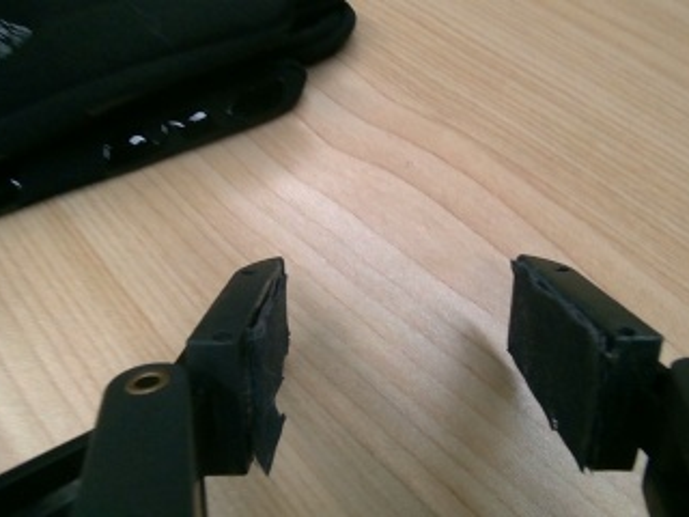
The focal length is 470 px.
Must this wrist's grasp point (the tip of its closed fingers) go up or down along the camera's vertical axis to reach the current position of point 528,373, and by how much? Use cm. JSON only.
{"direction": "down", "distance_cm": 1.7}

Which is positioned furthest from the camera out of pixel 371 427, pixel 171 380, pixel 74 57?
pixel 74 57

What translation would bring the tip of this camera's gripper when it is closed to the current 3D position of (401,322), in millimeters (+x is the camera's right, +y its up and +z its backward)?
(2, -9, -3)

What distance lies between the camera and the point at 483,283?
4.75 inches

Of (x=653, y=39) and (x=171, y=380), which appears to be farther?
(x=653, y=39)

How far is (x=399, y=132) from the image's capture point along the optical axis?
144mm

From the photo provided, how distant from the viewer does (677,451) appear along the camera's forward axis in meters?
0.059

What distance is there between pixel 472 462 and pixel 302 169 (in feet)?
0.290

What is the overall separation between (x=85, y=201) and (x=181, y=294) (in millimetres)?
41

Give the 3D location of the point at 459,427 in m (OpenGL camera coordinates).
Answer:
(0.026, -0.038, -0.104)

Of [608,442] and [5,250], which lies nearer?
[608,442]

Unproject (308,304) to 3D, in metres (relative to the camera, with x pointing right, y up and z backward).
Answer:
(-0.009, -0.011, -0.117)

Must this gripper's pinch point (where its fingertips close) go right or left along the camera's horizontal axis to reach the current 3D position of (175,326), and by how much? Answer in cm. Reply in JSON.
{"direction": "left", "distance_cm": 5.3}

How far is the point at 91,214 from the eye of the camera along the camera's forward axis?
0.127m

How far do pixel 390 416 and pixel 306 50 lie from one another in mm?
116

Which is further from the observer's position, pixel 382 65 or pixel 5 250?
pixel 382 65

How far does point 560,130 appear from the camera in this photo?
146 mm

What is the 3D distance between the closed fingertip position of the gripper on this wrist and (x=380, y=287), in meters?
0.008

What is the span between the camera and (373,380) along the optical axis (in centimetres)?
10.8

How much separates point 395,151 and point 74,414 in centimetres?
10.6

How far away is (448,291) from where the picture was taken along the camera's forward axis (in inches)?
4.69

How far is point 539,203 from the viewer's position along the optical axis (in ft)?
0.436

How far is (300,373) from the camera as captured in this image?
0.357 ft

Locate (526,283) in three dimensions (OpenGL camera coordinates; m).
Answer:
(0.034, -0.005, -0.087)

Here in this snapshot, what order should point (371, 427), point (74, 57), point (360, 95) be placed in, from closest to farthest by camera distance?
point (371, 427) < point (74, 57) < point (360, 95)

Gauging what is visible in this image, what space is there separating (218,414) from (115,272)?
7.0 centimetres
